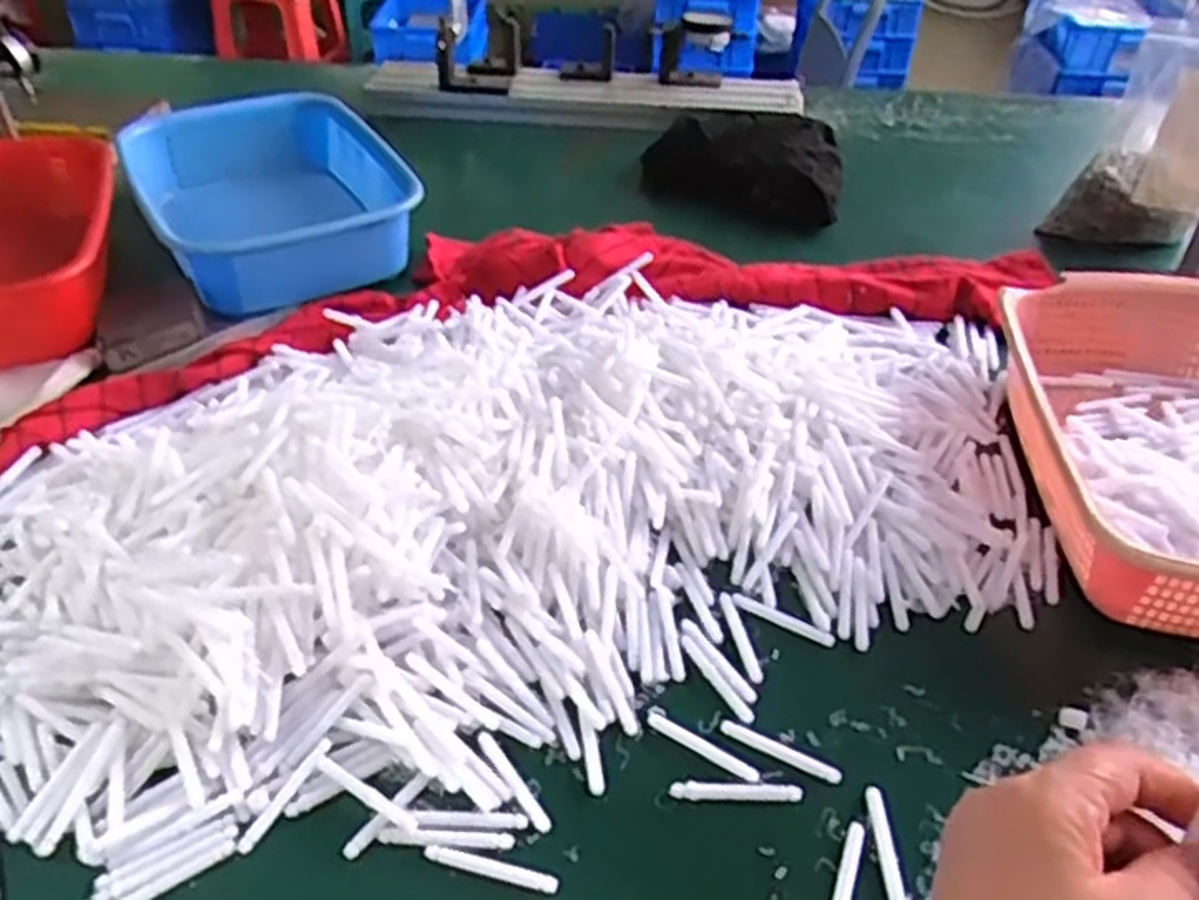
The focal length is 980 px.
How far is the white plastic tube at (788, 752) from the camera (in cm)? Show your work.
Opposite edges: (719, 724), (841, 780)
True size ≈ 6.5 cm
Size in the image = sqrt((841 - 719)^2 + (780 - 724)^2) = 134 px
Depth = focal length * true size / size in the image = 980 * 6.5 / 134 = 47.5 cm
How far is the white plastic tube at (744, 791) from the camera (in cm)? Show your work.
Opposite edges: (669, 790), (803, 793)
True size ≈ 6.3 cm
Size in the image = sqrt((803 - 669)^2 + (793 - 790)^2) = 134 px
Depth = focal length * true size / size in the image = 980 * 6.3 / 134 = 46.1 cm
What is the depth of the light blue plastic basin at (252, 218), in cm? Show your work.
Opposite edges: (132, 195), (424, 195)
True size ≈ 25.4 cm
Size in the image = 424 - 132 = 292 px
Depth = focal length * true size / size in the image = 980 * 25.4 / 292 = 85.2 cm
